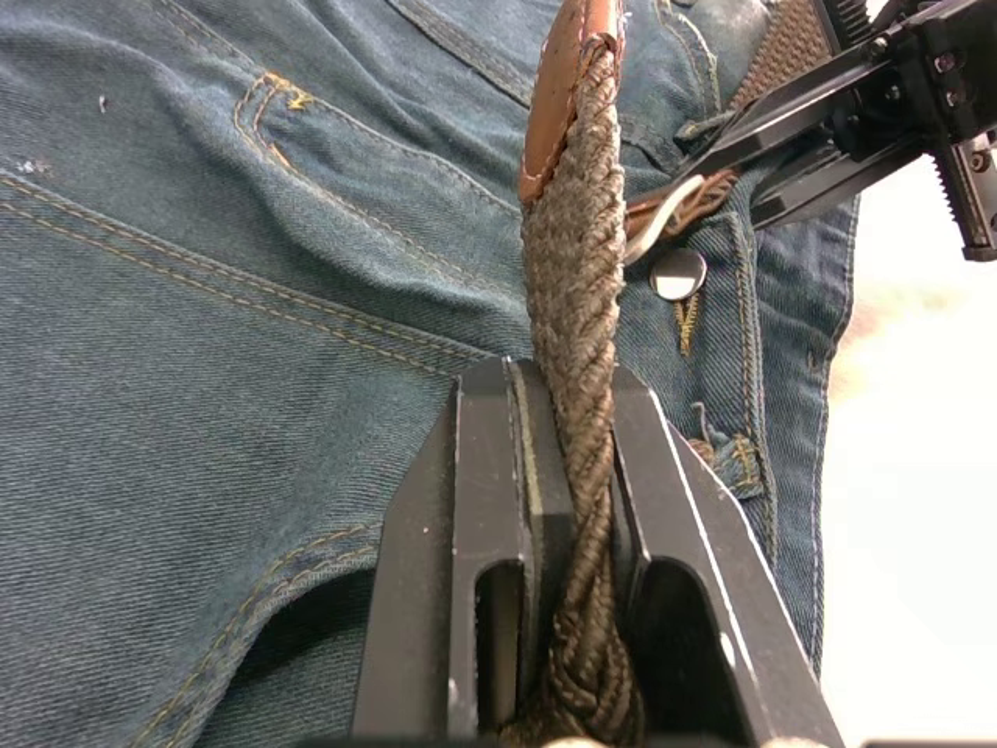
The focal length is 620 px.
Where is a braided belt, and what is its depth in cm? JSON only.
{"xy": [575, 298], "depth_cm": 7.1}
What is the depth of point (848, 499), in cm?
20.8
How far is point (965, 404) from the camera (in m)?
0.245
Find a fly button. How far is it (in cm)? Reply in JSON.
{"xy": [678, 276], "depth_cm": 20.2}
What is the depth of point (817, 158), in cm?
20.6
